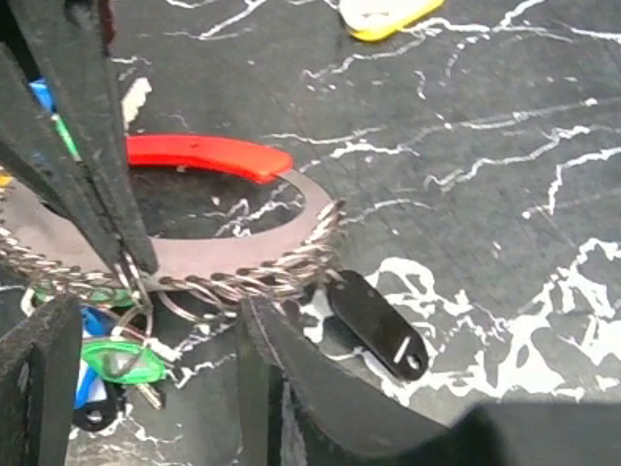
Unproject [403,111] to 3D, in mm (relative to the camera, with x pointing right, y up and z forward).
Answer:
(38, 51, 299)

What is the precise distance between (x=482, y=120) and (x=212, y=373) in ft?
0.50

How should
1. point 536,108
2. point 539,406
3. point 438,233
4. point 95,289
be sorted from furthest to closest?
1. point 536,108
2. point 438,233
3. point 95,289
4. point 539,406

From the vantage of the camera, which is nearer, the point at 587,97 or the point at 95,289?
the point at 95,289

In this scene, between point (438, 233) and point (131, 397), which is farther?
point (438, 233)

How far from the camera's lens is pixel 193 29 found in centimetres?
30.9

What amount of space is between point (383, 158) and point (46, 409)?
20.4cm

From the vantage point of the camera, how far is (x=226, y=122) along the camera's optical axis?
29.4cm

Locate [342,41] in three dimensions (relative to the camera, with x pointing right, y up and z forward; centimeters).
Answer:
(1.3, 8.5, 31.0)

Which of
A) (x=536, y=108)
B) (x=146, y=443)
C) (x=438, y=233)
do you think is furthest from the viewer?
(x=536, y=108)

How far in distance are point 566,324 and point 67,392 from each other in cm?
20.0

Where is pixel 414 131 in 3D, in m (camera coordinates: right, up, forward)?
(0.042, 0.042, 0.296)

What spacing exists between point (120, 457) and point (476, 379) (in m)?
0.13

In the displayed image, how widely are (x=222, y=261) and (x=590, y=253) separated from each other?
0.492 feet

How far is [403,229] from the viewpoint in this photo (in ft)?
0.92

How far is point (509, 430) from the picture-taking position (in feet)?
0.12

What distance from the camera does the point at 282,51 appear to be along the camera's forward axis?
30.7 cm

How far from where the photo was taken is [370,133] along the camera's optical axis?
0.29 m

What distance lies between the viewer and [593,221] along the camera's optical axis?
0.29 m

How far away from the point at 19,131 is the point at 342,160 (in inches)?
5.98

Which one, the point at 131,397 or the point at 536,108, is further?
the point at 536,108

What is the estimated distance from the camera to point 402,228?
281 millimetres

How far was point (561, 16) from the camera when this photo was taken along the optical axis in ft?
1.04
